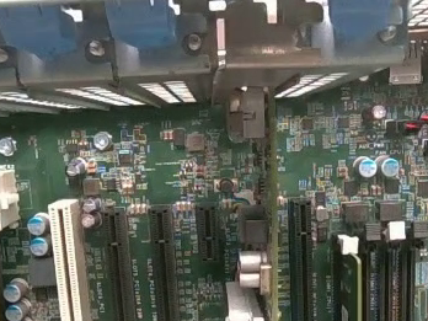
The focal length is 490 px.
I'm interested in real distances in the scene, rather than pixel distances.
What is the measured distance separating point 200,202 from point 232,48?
0.119m

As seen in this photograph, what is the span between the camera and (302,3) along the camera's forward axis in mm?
101

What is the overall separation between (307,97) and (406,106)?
0.044 m

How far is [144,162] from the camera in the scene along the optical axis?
0.709 ft

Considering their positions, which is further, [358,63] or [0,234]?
[0,234]

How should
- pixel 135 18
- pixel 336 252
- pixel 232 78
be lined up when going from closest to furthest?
pixel 135 18 < pixel 232 78 < pixel 336 252

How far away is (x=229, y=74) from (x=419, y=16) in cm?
8.2

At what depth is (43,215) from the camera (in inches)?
8.45

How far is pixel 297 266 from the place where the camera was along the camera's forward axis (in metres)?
0.213

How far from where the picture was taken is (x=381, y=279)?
0.704 ft

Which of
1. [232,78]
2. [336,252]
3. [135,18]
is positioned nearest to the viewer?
[135,18]

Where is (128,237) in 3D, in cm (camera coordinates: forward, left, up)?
(21.7, 3.8, -3.5)

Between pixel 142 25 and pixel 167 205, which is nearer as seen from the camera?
pixel 142 25

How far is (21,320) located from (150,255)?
6.6 centimetres

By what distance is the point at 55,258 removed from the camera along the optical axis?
0.675 feet

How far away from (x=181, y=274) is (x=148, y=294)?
0.059 feet

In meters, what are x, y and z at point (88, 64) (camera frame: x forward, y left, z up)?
(0.105, 0.026, 0.020)

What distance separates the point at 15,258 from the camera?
21.8cm

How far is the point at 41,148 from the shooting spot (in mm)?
216

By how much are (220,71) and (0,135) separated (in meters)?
0.143

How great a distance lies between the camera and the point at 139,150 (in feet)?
0.708

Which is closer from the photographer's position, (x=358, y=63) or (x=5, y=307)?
(x=358, y=63)

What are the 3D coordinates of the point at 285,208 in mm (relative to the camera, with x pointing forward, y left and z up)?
(216, -32, -22)
